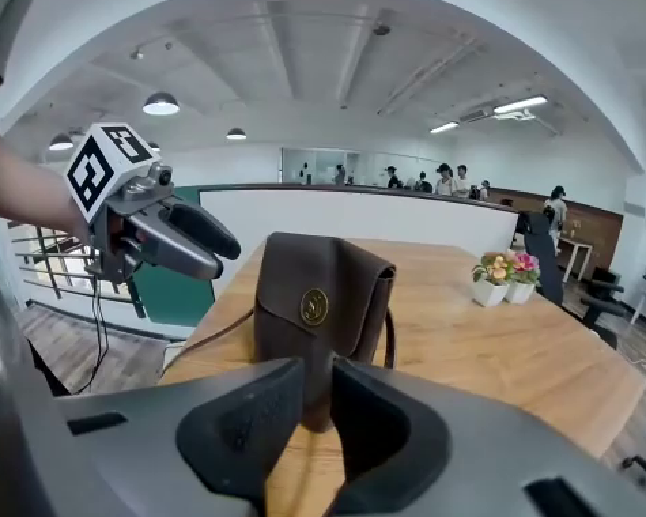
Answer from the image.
I want to know how far the spot at (x=380, y=255) is from the camera. roughly 81.0 cm
Can you see the bag? yes
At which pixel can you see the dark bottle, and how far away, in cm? no dark bottle in view
